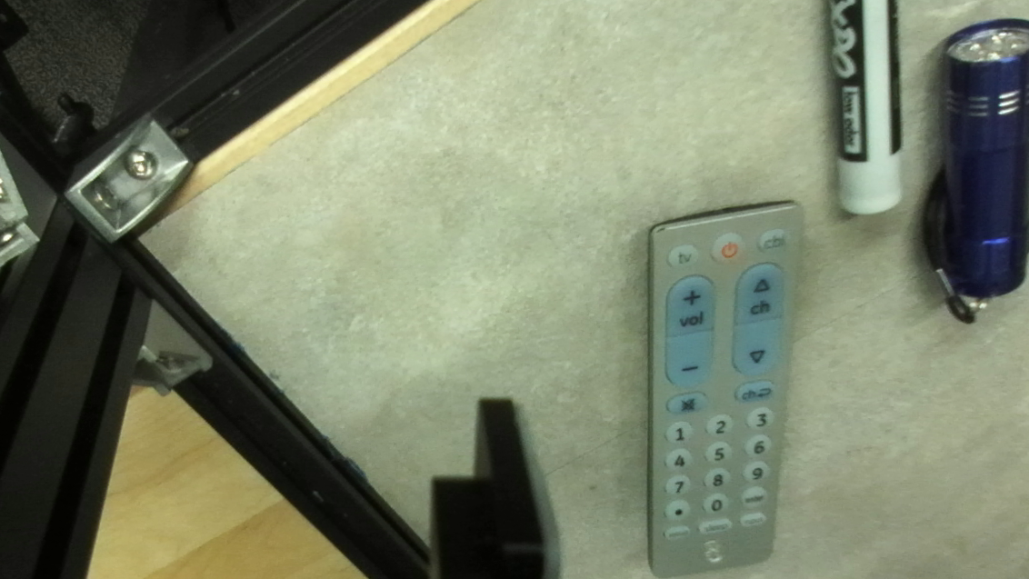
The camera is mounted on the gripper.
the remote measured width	0.048 m
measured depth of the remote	0.335 m
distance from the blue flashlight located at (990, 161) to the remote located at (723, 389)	0.104 m
